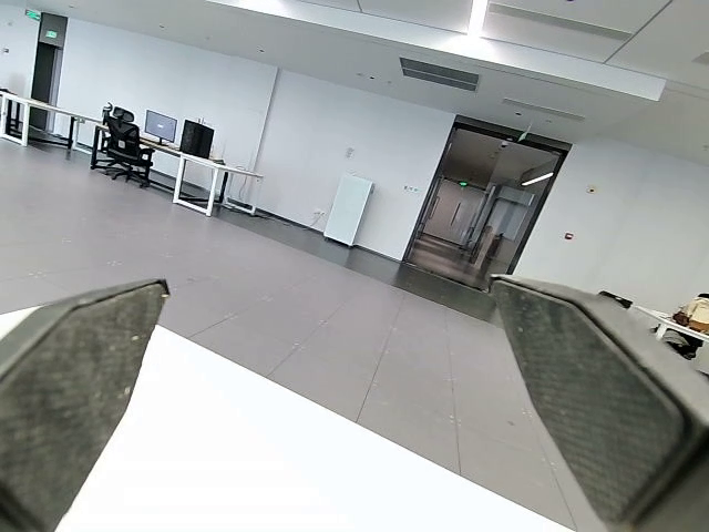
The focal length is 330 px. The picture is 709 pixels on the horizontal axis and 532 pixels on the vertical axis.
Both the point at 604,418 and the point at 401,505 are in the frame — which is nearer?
the point at 604,418

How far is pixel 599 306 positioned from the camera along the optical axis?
6.4 cm

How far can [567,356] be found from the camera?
0.066 meters

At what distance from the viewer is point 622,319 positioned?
2.39 inches

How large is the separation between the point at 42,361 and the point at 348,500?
36.4 centimetres

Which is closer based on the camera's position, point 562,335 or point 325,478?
point 562,335

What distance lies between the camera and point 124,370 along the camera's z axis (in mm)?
78

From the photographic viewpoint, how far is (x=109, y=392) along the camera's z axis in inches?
2.88

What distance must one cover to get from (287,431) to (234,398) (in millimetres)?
84

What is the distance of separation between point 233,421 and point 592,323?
0.414 metres

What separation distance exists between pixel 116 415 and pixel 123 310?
0.024 meters

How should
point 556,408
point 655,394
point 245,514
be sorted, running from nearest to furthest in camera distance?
point 655,394, point 556,408, point 245,514

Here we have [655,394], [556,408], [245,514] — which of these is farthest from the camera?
[245,514]

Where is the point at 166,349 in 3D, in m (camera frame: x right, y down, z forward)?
(-0.262, 0.104, 0.484)

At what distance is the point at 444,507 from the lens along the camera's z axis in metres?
0.374

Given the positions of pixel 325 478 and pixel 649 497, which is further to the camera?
pixel 325 478

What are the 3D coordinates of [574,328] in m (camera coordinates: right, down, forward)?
(0.043, 0.010, 0.064)

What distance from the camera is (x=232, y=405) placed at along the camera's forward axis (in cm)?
42.2

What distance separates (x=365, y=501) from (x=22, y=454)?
368 millimetres

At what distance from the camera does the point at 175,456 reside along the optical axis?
1.086ft

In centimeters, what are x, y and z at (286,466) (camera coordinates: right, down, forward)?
(-6.7, 20.2, 36.0)

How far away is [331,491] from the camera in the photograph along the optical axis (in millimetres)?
348
